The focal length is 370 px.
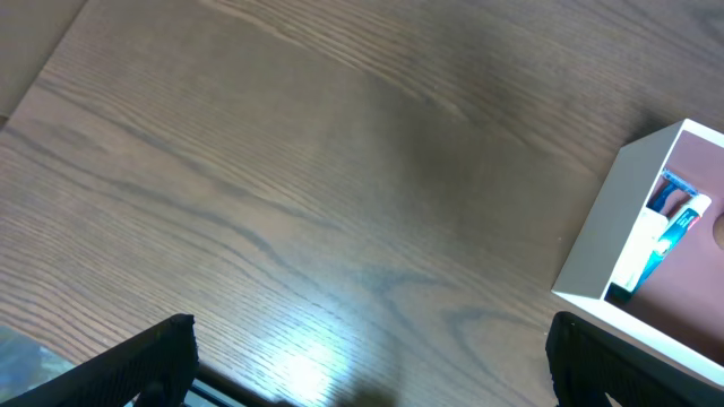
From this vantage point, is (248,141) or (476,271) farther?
(248,141)

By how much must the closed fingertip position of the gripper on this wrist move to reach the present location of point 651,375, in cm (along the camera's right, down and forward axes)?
(5.0, -0.4, -3.2)

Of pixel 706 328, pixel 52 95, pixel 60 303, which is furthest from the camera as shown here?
pixel 52 95

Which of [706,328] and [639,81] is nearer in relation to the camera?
[706,328]

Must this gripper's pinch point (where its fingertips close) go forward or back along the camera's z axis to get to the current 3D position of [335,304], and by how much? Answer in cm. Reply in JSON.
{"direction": "forward", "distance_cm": 31.1}

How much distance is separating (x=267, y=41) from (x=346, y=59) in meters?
0.102

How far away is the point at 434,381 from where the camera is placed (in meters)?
0.392

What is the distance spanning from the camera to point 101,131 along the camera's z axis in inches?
17.47

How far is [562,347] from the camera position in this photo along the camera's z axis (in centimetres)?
8.4

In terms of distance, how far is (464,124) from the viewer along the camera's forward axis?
43.3 centimetres

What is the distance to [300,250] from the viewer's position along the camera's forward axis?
0.416m

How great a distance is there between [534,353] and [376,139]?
0.294 m

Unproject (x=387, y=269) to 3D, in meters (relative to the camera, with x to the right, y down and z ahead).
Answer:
(0.026, 0.073, 0.410)

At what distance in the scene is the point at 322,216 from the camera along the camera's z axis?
0.421 meters

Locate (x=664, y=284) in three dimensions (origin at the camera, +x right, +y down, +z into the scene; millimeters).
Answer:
(328, 88, 397)

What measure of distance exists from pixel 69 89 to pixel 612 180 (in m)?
0.655

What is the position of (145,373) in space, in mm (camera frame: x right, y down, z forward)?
(-47, 37, 79)

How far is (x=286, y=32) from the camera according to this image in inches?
17.98

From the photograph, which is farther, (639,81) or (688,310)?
(639,81)

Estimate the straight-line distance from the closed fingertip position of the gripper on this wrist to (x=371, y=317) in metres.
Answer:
0.321

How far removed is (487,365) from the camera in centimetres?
39.3

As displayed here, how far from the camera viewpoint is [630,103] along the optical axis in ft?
1.415

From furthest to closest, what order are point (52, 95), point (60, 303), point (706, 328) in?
point (52, 95)
point (60, 303)
point (706, 328)

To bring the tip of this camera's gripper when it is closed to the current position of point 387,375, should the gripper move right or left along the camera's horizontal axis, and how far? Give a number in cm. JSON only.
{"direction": "right", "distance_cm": 2.6}

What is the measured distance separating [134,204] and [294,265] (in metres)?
0.205

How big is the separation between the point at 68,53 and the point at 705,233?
789 mm

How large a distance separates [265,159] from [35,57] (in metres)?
0.330
